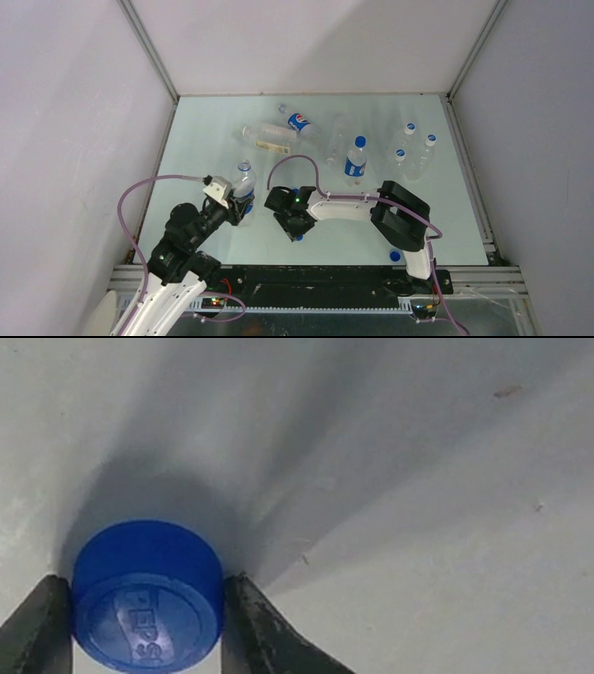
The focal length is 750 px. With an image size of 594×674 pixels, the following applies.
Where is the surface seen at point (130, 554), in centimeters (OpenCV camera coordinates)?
(-3.0, 0.9, 13.2)

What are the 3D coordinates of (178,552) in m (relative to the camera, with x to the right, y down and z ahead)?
(-0.022, 0.009, 0.135)

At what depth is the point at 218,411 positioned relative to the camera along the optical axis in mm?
126

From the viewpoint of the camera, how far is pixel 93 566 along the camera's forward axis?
0.132 metres

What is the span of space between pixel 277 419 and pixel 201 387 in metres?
0.014

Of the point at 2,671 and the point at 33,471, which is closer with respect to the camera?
the point at 2,671

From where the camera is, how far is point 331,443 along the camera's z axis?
0.434ft

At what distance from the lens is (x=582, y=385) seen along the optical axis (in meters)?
0.132

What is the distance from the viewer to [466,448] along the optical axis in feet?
0.448

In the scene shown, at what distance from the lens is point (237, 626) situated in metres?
0.119

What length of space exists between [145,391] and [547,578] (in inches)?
3.43

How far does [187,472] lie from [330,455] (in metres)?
0.025

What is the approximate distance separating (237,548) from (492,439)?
49mm

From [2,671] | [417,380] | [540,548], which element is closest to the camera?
[2,671]

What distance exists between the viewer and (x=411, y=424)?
13.2 cm

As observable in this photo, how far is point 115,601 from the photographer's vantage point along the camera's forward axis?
0.431 feet

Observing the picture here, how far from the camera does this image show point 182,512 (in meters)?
0.137

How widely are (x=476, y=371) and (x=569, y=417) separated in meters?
0.019

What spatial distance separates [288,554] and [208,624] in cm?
2.1

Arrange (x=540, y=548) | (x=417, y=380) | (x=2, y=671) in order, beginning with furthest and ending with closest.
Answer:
1. (x=540, y=548)
2. (x=417, y=380)
3. (x=2, y=671)

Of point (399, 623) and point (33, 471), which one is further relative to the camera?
point (399, 623)

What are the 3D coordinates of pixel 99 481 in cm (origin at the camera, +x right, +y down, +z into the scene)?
(-3.5, -0.4, 13.1)
